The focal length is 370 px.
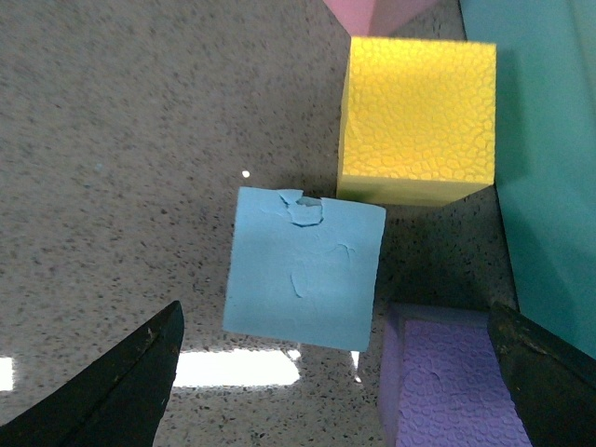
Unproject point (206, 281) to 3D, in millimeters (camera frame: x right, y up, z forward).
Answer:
(-49, -29, 198)

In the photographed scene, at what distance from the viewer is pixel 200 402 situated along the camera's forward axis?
0.634ft

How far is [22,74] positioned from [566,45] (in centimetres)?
27.0

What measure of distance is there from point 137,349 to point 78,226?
6.19 inches

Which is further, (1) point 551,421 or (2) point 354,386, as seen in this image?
(2) point 354,386

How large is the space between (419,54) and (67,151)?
7.55 inches

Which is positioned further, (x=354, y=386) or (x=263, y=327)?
(x=354, y=386)

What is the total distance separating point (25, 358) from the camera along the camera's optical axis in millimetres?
201

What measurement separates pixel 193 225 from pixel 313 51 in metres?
0.12

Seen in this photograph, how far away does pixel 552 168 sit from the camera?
0.14 metres

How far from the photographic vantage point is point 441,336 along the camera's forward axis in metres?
0.13

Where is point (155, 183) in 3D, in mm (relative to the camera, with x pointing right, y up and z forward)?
(-79, 24, 204)

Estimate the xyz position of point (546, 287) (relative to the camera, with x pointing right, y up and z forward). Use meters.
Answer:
(0.109, -0.026, 0.162)

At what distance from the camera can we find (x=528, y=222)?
0.553ft

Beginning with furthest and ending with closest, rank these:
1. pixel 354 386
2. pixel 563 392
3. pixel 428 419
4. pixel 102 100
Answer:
pixel 102 100
pixel 354 386
pixel 428 419
pixel 563 392

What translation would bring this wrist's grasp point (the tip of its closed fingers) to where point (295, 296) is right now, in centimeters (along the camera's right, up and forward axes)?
(-0.9, -0.3, 3.9)

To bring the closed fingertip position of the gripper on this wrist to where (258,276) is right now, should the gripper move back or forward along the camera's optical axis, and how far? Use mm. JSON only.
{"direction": "forward", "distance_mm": 40}

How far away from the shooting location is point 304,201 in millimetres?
145

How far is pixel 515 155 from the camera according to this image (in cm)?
17.1

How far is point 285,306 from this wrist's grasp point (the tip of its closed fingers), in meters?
0.04

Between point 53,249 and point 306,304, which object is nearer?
point 306,304

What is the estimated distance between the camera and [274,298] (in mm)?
140

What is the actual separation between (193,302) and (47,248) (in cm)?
8.8

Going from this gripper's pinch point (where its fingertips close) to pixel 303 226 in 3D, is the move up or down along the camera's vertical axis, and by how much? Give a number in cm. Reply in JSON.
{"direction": "up", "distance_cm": 2.3}

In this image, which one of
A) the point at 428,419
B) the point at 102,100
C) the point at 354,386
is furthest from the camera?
the point at 102,100

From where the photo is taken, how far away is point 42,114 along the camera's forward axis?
0.697 ft
